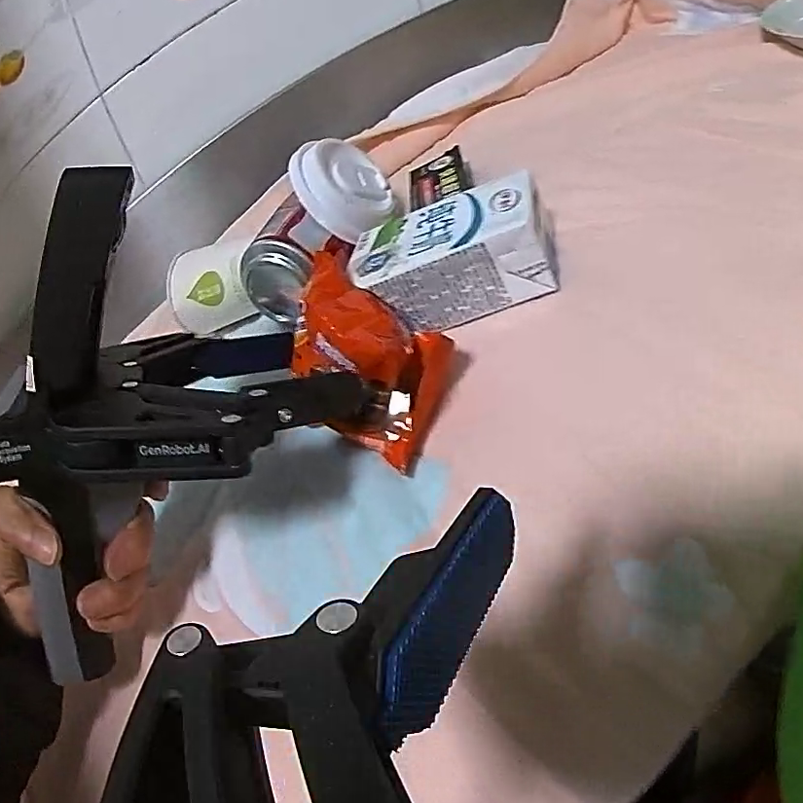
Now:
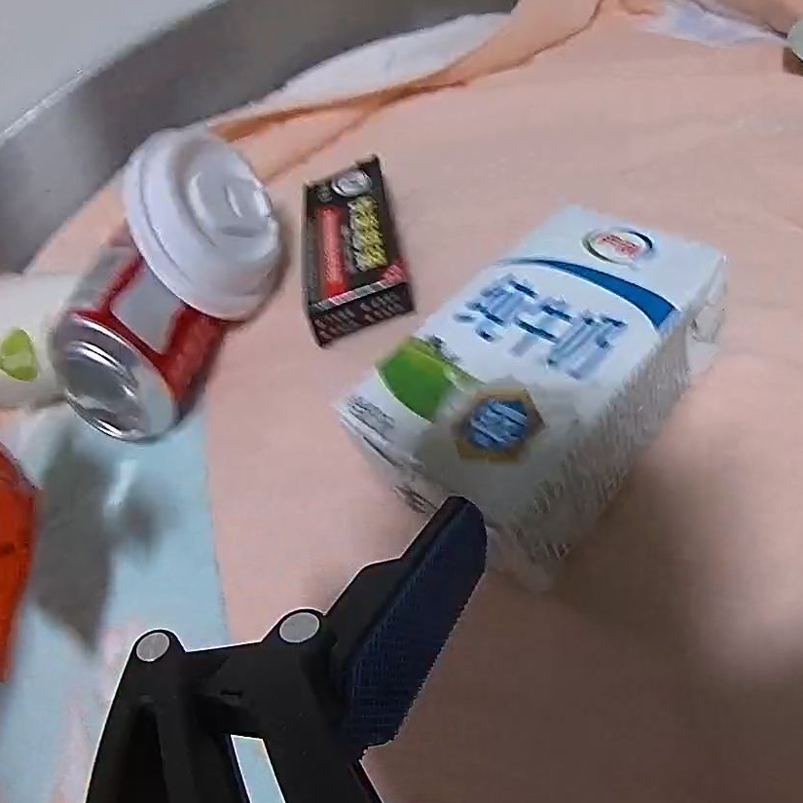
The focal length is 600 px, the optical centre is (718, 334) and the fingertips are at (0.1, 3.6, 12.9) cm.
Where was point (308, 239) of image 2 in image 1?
[413, 198]
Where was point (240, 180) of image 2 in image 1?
[365, 168]
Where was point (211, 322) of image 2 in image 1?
[349, 247]
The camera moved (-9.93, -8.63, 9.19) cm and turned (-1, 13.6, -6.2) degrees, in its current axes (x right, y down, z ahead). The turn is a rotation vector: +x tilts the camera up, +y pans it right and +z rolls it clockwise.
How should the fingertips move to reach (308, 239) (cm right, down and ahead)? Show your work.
Same point in image 1: (413, 198)
Lens distortion: too large to triangulate
Depth ≈ 21.2 cm
Right of the camera ≈ -17.7 cm
Down from the camera ≈ -4.1 cm
From the fingertips = (right, down, depth) − fingertips = (-17.7, -4.1, 21.2) − (0.1, 3.6, 12.9) = (-17.8, -7.7, 8.3) cm
If I closed now, would that point be between the fingertips? no
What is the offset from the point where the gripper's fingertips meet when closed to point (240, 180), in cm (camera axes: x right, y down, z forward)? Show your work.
Same point in image 1: (365, 168)
Lens distortion: too large to triangulate
Depth ≈ 20.0 cm
Right of the camera ≈ -21.5 cm
Down from the camera ≈ -6.9 cm
From the fingertips = (right, down, depth) − fingertips = (-21.5, -6.9, 20.0) − (0.1, 3.6, 12.9) = (-21.6, -10.5, 7.1) cm
If I closed now, would that point be between the fingertips? no
